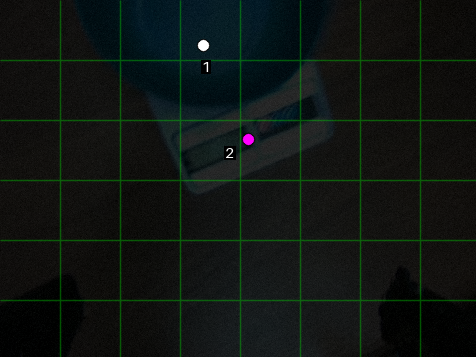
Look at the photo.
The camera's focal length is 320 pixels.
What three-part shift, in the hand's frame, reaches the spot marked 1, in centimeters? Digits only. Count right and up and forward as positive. (-3.0, 5.4, 22.5)
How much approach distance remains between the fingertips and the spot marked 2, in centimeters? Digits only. 21.8
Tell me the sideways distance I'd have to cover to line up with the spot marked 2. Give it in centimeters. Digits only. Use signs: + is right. 0.9
